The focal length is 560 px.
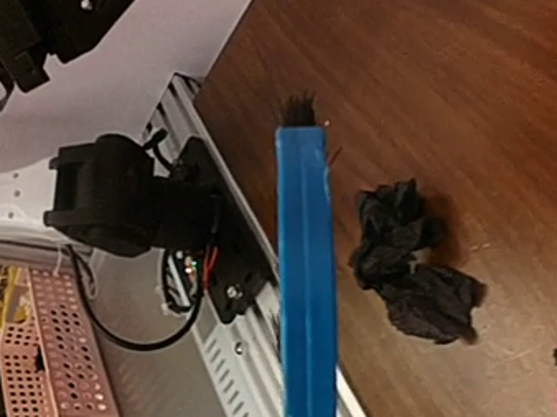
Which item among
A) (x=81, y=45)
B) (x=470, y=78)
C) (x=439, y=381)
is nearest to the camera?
(x=81, y=45)

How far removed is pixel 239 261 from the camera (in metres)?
0.463

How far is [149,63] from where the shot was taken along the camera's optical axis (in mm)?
622

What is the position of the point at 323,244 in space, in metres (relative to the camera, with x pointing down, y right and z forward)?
(0.005, 0.006, 0.078)

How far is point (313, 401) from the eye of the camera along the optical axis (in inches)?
2.82

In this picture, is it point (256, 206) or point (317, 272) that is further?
point (256, 206)

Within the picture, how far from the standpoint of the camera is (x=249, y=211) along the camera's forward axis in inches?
18.97

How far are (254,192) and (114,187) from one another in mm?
123

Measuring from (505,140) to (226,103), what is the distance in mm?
309

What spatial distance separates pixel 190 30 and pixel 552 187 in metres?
0.449

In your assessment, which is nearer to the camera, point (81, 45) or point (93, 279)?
point (81, 45)

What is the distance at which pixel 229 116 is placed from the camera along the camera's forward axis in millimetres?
537

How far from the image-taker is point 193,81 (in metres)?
0.637

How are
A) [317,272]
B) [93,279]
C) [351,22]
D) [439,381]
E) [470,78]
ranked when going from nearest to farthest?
[317,272] < [439,381] < [470,78] < [351,22] < [93,279]

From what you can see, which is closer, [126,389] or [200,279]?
[200,279]

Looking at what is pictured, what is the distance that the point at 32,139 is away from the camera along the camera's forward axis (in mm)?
649

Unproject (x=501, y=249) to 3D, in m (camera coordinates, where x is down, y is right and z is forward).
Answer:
(0.021, 0.123, 0.291)

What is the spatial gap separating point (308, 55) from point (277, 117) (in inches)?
2.36

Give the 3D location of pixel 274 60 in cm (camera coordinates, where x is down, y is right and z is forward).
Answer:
(-13.5, -0.4, 49.7)

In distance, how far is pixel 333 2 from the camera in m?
0.446

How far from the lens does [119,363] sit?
627mm

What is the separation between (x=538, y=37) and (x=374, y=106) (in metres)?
0.129

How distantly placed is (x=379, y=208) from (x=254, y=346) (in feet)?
0.577
